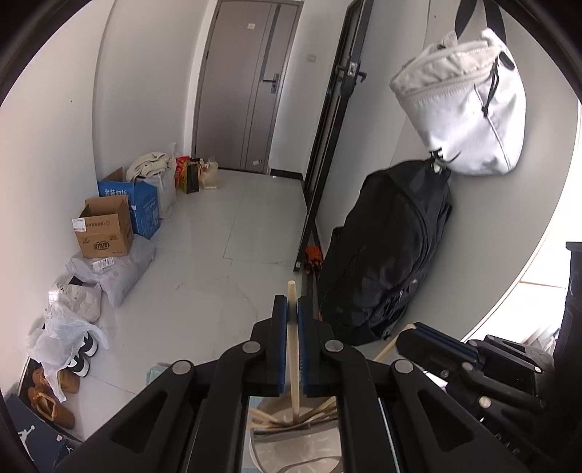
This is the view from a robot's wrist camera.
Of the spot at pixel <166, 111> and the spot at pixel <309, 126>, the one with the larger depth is the spot at pixel <309, 126>.
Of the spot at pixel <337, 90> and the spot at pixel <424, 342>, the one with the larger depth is the spot at pixel <337, 90>.
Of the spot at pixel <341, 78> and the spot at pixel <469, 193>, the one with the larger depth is the spot at pixel <341, 78>.
